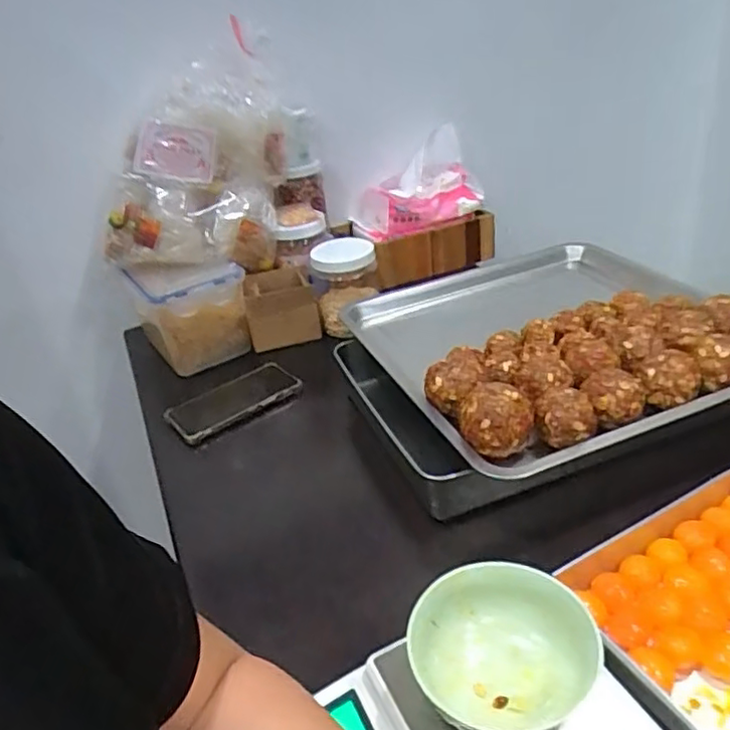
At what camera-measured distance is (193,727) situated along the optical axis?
311 millimetres

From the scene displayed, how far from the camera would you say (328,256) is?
0.921 m

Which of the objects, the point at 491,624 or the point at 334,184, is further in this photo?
the point at 334,184

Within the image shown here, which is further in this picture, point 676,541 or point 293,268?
point 293,268

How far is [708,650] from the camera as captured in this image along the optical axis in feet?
1.477

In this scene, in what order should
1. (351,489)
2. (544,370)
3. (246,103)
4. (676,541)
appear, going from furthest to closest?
(351,489), (246,103), (544,370), (676,541)

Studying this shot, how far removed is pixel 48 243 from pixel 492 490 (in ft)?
2.405

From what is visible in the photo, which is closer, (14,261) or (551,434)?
(551,434)

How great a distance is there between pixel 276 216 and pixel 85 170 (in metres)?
0.278

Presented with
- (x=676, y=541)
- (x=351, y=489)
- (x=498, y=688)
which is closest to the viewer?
(x=498, y=688)

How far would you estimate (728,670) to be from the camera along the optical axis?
17.44 inches

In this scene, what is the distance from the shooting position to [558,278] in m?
0.902

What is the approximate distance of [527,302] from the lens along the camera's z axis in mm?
876

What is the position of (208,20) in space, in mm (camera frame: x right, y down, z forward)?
(-238, -523, 963)

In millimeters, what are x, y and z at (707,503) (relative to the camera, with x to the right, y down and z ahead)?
(303, 122, 561)

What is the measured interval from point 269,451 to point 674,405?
0.687 metres

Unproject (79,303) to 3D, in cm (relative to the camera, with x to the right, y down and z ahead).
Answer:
(-42.7, -9.3, 95.0)

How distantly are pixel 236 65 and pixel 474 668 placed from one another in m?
0.855

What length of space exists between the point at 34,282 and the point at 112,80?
1.043ft

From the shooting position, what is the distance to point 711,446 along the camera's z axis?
64.9 cm

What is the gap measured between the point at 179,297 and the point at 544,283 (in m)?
0.507

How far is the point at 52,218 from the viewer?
3.039 feet

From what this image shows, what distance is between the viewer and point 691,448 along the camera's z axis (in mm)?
656
